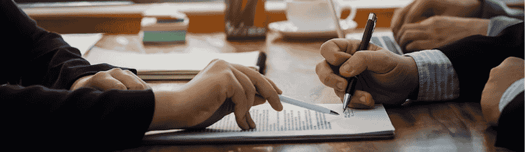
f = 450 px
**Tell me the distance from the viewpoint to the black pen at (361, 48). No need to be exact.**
518mm.

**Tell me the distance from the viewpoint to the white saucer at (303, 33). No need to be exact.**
864mm.

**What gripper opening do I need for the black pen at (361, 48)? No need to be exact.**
12mm.

